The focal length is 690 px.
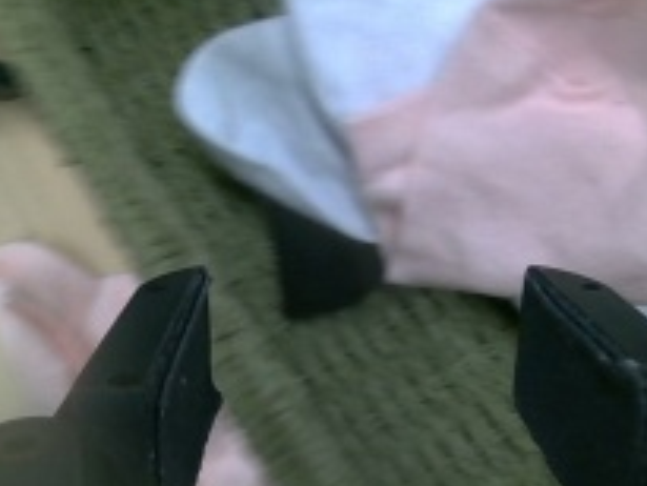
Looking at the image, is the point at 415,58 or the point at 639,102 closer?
the point at 639,102

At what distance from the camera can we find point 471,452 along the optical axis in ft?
0.754

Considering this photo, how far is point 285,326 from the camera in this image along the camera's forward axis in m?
0.242

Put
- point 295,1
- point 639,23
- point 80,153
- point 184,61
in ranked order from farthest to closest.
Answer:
point 184,61 → point 295,1 → point 639,23 → point 80,153

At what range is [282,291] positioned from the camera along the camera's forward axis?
0.234 meters

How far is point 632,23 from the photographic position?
18.2 cm

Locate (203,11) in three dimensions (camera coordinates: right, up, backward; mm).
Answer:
(-46, 89, -267)

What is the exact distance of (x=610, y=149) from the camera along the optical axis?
19.5 centimetres

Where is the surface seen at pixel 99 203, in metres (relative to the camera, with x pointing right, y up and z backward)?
(-0.045, 0.008, -0.137)

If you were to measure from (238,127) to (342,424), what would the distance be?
0.353ft

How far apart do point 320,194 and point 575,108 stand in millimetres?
81

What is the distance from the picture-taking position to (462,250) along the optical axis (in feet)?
0.682

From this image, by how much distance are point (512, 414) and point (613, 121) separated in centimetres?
10.0

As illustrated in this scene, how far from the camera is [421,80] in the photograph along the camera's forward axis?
0.710 ft

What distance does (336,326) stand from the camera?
9.47 inches

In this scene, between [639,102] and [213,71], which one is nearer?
[639,102]

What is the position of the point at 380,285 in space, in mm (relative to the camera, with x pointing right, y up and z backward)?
(20, -15, -241)

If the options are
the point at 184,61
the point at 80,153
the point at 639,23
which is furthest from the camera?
the point at 184,61

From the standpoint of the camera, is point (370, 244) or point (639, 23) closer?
point (639, 23)

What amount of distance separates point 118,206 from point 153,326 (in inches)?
2.28

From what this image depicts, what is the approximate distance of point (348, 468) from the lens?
23.2 centimetres

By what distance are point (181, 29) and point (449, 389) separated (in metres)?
0.167

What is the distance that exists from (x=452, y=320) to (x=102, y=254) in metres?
0.133
